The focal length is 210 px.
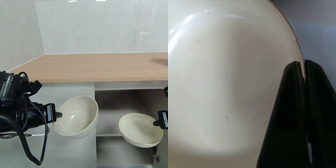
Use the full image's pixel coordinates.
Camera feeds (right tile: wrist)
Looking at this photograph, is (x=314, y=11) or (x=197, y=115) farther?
(x=314, y=11)

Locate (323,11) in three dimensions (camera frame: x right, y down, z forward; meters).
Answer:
(0.209, -0.216, 0.569)

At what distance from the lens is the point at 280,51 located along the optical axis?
0.16 m

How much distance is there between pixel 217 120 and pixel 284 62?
7.6 cm

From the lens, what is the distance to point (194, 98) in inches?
7.46

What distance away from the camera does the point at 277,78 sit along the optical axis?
0.16 meters

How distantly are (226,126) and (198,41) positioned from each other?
78 millimetres

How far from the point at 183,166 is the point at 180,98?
2.17 inches

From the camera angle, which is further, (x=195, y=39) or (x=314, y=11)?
(x=314, y=11)

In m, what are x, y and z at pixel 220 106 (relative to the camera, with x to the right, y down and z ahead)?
(-0.025, 0.019, 0.183)

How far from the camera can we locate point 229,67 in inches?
7.13

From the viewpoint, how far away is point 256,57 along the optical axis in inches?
6.71

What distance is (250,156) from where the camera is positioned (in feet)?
0.55

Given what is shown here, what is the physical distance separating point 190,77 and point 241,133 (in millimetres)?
68

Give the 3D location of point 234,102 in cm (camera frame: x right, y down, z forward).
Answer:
(-1.4, 1.5, 17.9)

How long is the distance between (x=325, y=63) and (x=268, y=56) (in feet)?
2.05

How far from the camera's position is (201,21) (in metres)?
0.18

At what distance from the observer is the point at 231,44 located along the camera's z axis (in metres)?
0.18

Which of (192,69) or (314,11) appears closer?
(192,69)

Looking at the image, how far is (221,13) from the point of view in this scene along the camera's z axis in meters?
0.18
